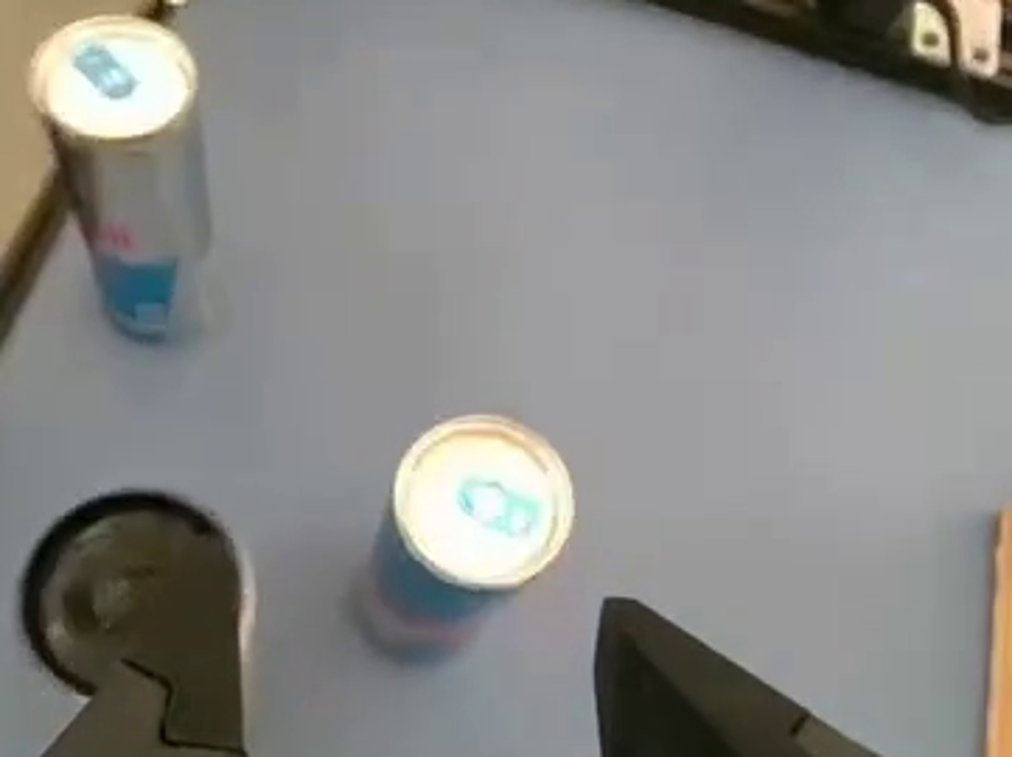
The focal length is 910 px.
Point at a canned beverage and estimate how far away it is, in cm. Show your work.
Position in the image: (113, 71)
Edges: (71, 197), (201, 153)
Apparent size = sqrt((201 - 71)**2 + (197 - 153)**2) = 137 px
Real size ~ 5.1 cm
Depth = focal length * real size / apparent size = 910 * 5.1 / 137 = 33.9 cm
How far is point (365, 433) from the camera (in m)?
0.413
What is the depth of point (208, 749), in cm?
6.8
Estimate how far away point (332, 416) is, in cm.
41.4
